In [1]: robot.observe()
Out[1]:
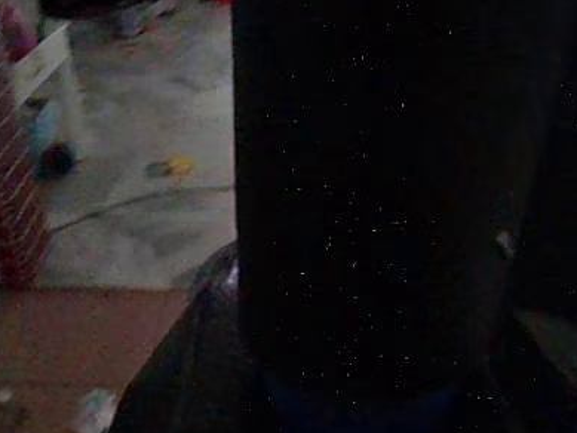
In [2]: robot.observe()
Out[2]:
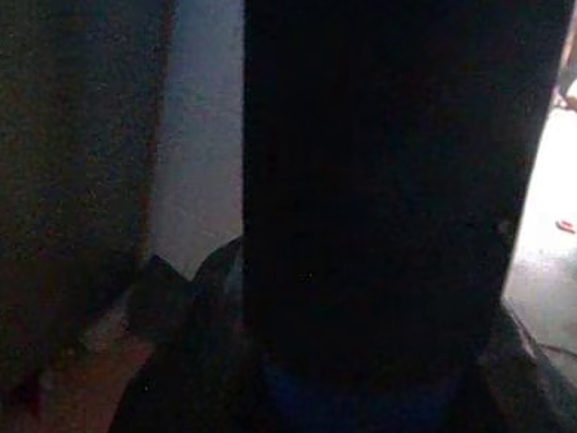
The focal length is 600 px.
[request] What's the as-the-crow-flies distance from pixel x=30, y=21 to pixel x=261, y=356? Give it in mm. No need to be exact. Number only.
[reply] 758
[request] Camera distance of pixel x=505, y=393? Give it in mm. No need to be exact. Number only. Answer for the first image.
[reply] 62
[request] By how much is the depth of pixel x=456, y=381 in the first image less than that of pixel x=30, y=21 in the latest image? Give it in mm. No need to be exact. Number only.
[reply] 650
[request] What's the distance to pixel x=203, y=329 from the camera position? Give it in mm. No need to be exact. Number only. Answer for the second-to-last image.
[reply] 66
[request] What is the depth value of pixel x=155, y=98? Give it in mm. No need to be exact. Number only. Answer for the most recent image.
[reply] 1054
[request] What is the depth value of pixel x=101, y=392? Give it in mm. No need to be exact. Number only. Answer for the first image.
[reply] 1071
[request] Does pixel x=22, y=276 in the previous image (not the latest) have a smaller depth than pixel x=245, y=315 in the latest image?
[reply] no
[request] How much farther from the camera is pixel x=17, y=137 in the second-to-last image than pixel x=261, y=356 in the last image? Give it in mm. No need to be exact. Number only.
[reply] 1178
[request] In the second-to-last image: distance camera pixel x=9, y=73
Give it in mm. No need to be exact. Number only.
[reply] 1211
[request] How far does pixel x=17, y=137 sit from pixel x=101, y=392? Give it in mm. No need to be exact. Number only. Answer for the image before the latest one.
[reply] 563
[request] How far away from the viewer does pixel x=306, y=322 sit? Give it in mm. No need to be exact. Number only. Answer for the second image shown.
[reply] 58
